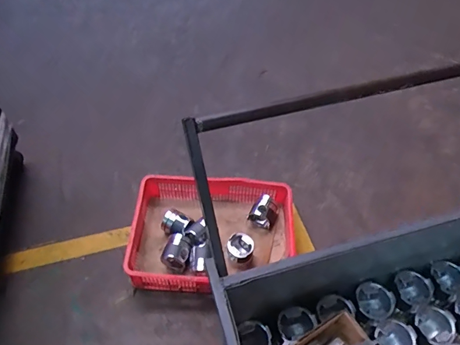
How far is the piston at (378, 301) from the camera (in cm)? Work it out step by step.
Edges: (356, 300), (396, 300)
True size ≈ 10.4 cm
Size in pixels = 396 - 356 = 40 px
Focal length ≈ 380 px
Depth = focal length · true size / size in pixels = 380 · 10.4 / 40 = 98.8 cm
